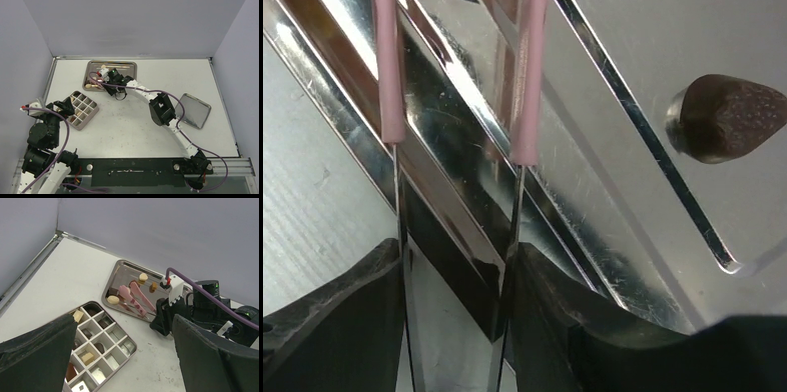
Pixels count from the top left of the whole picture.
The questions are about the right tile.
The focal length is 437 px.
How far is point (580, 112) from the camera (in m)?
0.151
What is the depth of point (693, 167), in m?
0.156
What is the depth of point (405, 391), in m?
0.158
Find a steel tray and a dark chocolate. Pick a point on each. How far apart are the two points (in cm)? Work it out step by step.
Steel tray: pixel (366, 153), depth ≈ 14.5 cm
Dark chocolate: pixel (733, 117), depth ≈ 14.6 cm
Offset in the image plane ≈ 12.4 cm
Depth offset = 14.6 - 14.5 = 0.1 cm
Straight-line distance = √(offset in the image plane² + depth offset²) = √(12.4² + 0.1²) = 12.4 cm
